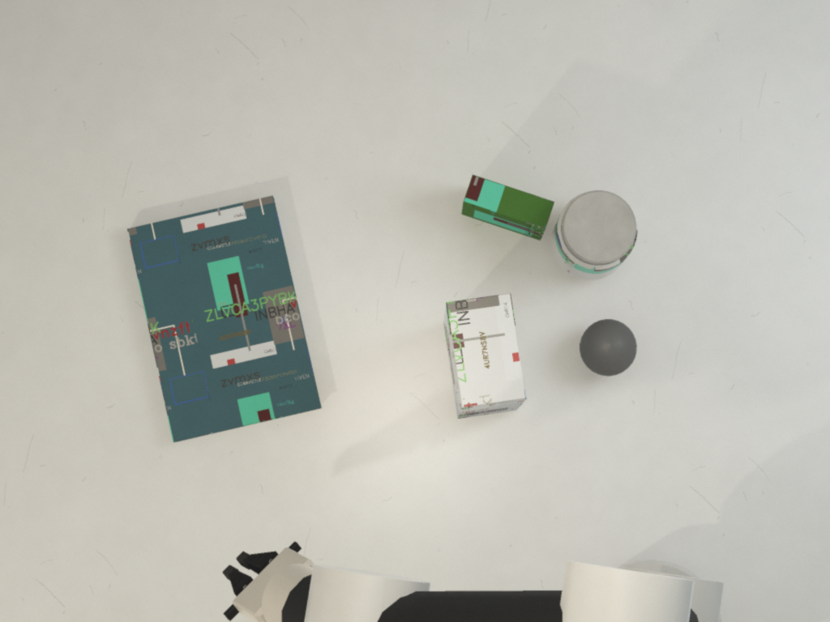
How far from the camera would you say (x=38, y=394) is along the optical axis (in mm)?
1769

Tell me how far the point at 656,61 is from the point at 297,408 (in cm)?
51.5

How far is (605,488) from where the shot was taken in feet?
5.761

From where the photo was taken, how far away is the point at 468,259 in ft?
5.853

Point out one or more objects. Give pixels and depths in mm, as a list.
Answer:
- jar (594, 235): 1686 mm

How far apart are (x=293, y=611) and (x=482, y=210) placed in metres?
0.455

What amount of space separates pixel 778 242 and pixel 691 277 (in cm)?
9.6

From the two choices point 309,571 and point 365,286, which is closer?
point 309,571

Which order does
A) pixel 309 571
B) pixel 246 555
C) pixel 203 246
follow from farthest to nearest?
pixel 203 246, pixel 246 555, pixel 309 571

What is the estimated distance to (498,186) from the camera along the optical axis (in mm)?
1721

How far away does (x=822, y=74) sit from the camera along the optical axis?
1.806 metres

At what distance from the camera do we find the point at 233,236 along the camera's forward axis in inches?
69.85

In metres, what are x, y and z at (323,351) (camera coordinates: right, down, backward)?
(-0.092, 0.041, -1.773)

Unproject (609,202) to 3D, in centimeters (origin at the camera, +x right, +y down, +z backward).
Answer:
(18.8, -10.4, -169.0)

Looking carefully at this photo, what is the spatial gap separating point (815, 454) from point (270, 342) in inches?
21.99

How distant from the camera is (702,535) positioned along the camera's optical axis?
1.750 meters

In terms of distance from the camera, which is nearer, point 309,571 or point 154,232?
point 309,571

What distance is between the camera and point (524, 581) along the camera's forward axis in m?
1.745
